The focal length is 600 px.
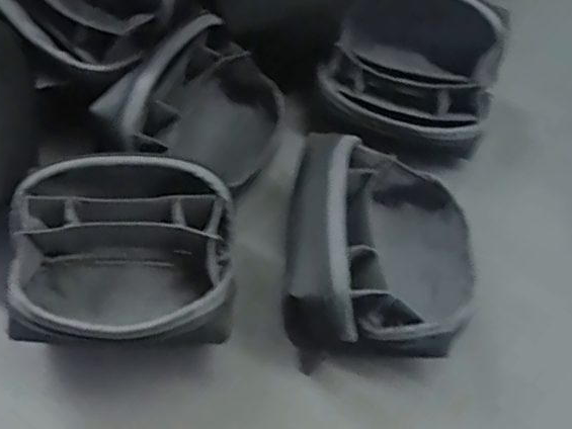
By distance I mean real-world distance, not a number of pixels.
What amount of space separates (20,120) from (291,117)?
0.266 m

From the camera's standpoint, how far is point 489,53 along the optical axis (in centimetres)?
56.9

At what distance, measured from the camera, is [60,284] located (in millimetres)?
471

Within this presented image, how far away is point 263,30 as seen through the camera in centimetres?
57.2

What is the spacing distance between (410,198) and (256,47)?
0.206 m

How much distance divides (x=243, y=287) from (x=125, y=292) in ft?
0.316

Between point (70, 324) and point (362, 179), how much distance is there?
0.253 m

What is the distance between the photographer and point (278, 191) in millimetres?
596

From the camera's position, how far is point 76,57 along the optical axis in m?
0.516

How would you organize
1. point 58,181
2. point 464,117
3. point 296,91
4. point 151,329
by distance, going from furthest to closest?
1. point 296,91
2. point 464,117
3. point 58,181
4. point 151,329

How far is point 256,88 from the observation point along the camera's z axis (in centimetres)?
63.5

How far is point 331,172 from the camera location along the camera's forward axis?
46.3 cm

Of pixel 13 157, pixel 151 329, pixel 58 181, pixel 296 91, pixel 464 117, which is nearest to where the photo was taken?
pixel 151 329

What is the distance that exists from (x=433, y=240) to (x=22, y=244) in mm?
337

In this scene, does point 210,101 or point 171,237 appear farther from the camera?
point 210,101

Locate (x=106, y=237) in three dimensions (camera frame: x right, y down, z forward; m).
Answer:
(-0.142, 0.018, 0.469)

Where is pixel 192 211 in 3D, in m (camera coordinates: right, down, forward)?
(-0.073, -0.002, 0.467)

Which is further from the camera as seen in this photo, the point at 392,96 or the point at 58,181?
the point at 392,96

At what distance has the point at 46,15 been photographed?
518 mm

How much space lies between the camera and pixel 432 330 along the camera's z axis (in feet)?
1.443

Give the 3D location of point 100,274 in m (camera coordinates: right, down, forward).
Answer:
(-0.148, 0.048, 0.472)

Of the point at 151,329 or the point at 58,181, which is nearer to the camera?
the point at 151,329

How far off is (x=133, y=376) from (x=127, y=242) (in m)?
0.108
